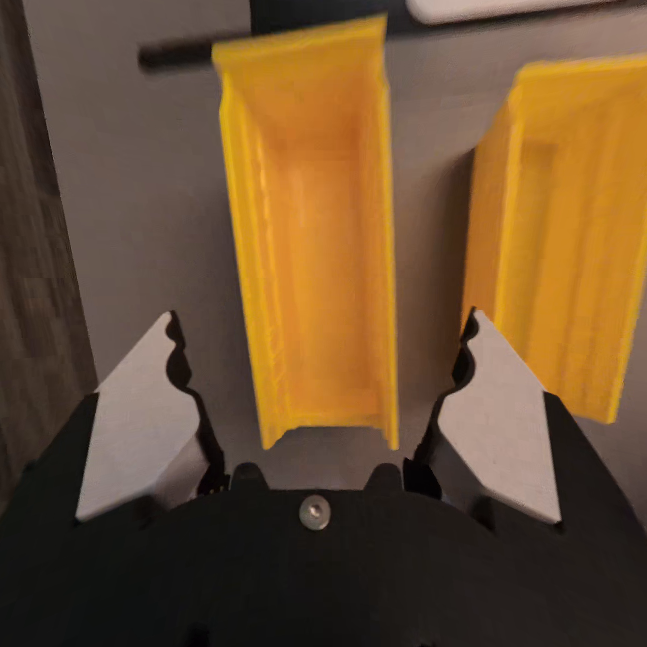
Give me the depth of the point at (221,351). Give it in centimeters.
37.0 cm.
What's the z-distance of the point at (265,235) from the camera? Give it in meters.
0.234 m.
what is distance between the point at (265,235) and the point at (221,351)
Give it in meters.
0.199 m.
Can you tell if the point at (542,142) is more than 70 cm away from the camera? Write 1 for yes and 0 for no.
0
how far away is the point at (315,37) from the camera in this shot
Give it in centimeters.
16.2 cm.
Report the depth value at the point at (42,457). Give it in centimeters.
6.4 cm.
